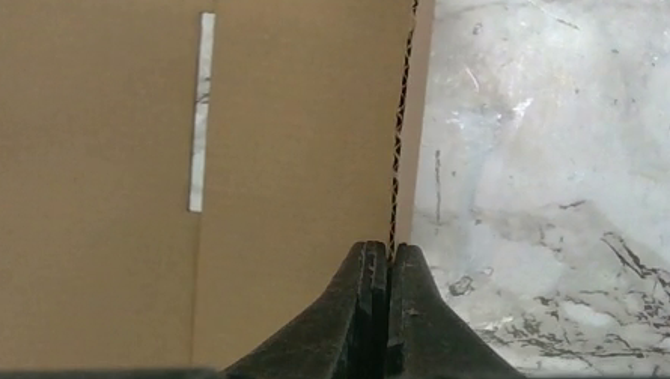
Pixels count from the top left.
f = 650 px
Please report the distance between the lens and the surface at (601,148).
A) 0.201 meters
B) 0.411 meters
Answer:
A)
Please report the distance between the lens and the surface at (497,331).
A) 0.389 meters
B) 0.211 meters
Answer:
B)
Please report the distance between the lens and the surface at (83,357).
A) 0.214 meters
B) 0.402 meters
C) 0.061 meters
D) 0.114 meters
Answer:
A)
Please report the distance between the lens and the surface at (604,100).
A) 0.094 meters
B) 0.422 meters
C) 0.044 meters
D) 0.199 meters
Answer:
D)
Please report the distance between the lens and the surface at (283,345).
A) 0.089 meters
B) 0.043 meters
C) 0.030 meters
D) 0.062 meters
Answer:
A)
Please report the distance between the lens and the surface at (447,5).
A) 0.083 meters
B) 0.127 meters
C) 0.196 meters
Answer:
C)
